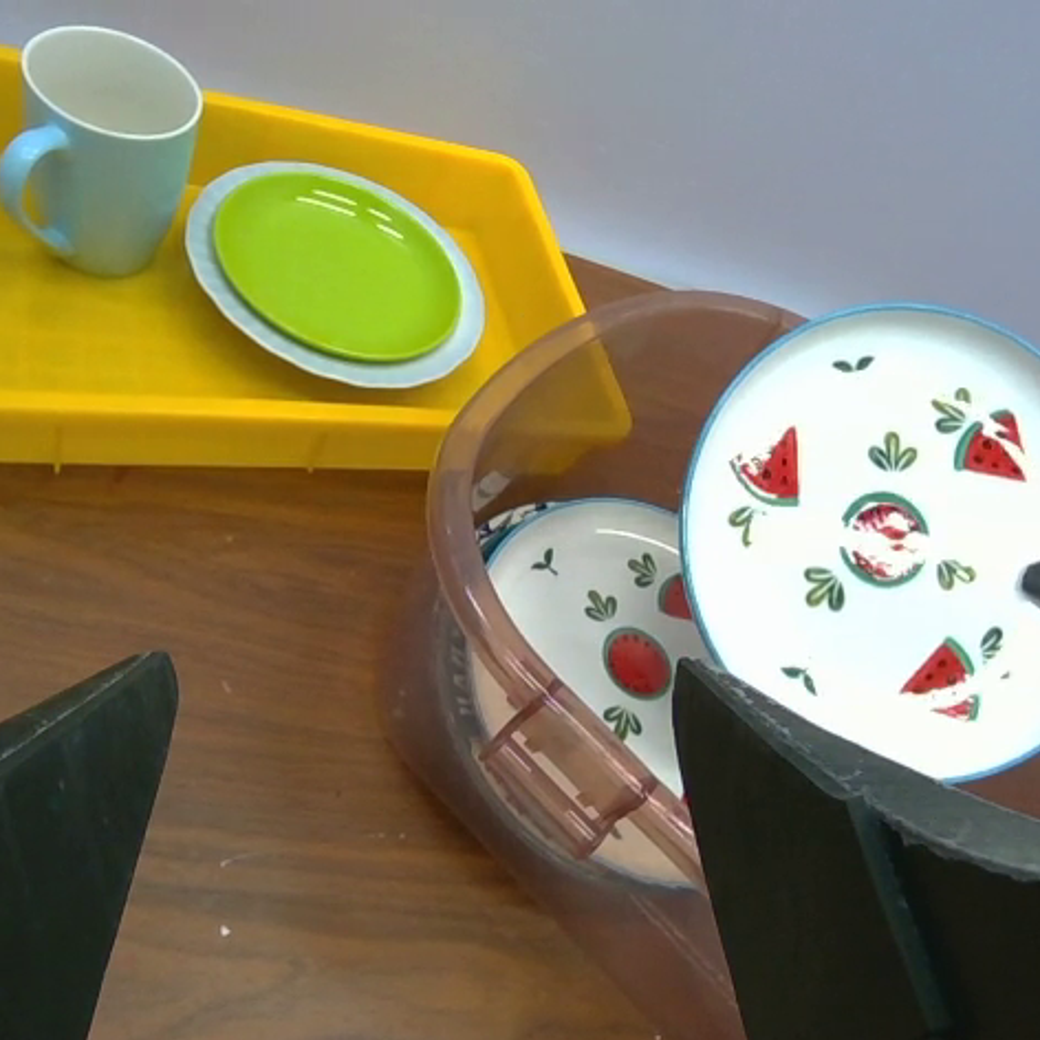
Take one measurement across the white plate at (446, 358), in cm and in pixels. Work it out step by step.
Real size ≈ 18.1 cm
Edge pixels: (194, 203), (477, 345)
Size in pixels = √((477 − 194)² + (345 − 203)²) = 317 px
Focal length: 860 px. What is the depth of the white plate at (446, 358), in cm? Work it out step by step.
Distance from the camera = focal length × real size ÷ size in pixels = 860 × 18.1 ÷ 317 = 49.1 cm
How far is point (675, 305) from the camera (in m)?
0.410
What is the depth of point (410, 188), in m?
0.588
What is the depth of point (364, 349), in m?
0.484
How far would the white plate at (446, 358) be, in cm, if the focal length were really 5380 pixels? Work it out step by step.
Distance from the camera = focal length × real size ÷ size in pixels = 5380 × 18.1 ÷ 317 = 307.2 cm
